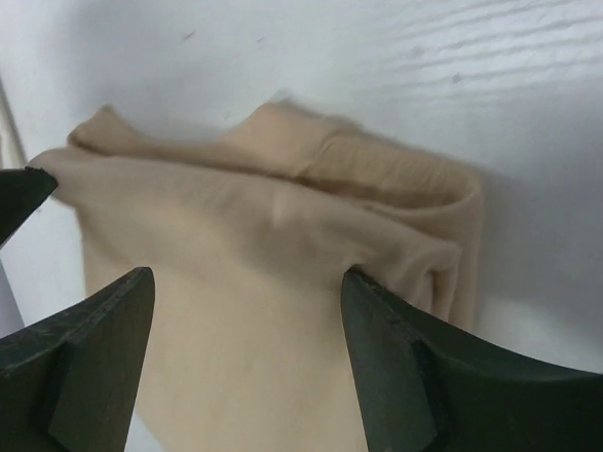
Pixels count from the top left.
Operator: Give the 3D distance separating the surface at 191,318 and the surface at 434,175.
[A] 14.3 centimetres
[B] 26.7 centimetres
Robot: [A] 14.3 centimetres
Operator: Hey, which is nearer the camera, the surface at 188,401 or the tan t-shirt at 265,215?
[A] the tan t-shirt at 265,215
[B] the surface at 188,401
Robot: [A] the tan t-shirt at 265,215
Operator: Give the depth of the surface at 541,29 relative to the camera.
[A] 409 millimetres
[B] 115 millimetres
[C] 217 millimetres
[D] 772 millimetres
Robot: [B] 115 millimetres
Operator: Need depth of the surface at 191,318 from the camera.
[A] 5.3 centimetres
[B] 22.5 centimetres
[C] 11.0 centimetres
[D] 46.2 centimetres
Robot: [B] 22.5 centimetres
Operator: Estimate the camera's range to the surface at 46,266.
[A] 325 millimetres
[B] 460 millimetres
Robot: [B] 460 millimetres
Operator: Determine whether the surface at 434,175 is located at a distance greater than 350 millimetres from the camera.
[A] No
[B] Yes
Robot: [A] No
